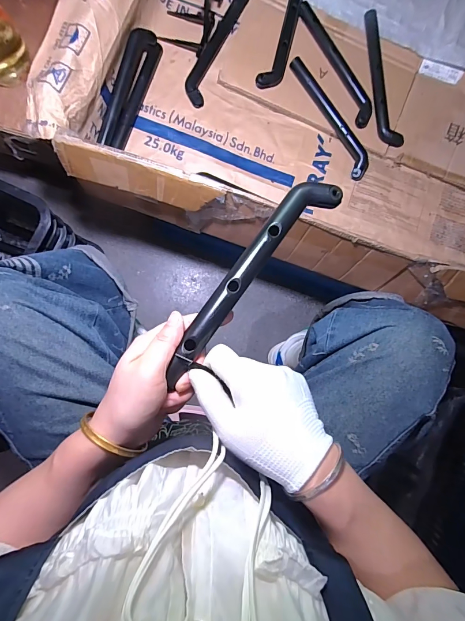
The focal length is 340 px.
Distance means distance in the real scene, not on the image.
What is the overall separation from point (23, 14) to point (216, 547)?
2.852 ft

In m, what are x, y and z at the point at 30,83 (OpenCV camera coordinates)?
(-0.286, -0.321, 0.488)

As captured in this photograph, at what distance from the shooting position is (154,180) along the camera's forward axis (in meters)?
0.508

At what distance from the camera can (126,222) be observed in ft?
2.751

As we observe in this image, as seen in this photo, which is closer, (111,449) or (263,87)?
(111,449)

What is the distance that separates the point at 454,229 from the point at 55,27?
2.499 feet

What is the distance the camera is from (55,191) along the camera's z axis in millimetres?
818

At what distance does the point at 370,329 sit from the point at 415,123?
1.564ft

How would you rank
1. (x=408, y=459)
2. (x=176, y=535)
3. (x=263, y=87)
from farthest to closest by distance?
1. (x=408, y=459)
2. (x=263, y=87)
3. (x=176, y=535)

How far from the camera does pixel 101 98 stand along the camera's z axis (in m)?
0.570

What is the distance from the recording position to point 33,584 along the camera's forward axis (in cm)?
19.6

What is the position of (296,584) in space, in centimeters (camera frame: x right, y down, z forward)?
(4.1, 17.5, 21.2)

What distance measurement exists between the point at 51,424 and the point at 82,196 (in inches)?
23.57

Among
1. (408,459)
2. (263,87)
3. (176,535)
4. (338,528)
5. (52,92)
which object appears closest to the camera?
(176,535)

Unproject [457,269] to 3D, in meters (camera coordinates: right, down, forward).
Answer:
(0.351, -0.064, 0.525)

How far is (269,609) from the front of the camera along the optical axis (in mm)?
196

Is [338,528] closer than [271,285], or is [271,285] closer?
[338,528]

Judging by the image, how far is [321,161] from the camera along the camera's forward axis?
2.165 ft

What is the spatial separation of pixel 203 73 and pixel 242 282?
0.525 meters

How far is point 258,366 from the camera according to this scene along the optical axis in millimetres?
289

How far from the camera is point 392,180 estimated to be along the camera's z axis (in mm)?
672

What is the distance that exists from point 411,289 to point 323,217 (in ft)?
0.686

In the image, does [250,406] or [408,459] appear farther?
[408,459]
